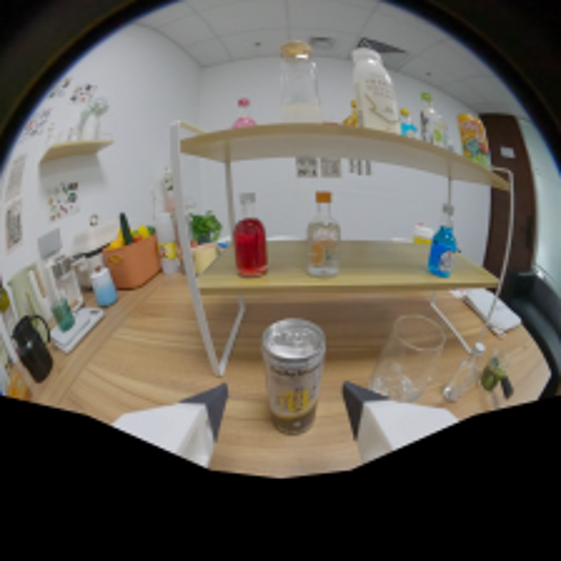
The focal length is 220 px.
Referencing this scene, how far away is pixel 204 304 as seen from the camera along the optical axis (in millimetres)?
518

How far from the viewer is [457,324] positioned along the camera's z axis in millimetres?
376

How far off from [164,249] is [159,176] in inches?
35.42

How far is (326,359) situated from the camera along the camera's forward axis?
341mm

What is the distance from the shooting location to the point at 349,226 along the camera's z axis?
1.987 metres

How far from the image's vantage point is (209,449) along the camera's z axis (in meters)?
0.083

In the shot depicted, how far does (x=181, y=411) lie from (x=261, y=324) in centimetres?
36.0

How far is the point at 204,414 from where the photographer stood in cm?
8.7

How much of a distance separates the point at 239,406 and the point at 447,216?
0.382m

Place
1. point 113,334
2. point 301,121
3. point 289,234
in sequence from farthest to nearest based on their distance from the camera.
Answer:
point 289,234
point 113,334
point 301,121

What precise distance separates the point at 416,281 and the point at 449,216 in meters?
0.105

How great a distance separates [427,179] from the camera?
1696 mm

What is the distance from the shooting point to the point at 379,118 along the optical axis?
0.544 feet

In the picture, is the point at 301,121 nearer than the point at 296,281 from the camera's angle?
Yes

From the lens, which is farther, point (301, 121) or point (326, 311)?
point (326, 311)

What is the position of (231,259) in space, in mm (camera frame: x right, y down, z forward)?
(-76, -35, 332)

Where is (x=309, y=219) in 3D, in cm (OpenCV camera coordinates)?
(26.8, -58.9, 198.0)

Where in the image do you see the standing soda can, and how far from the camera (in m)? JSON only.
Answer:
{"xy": [294, 374], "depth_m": 0.165}
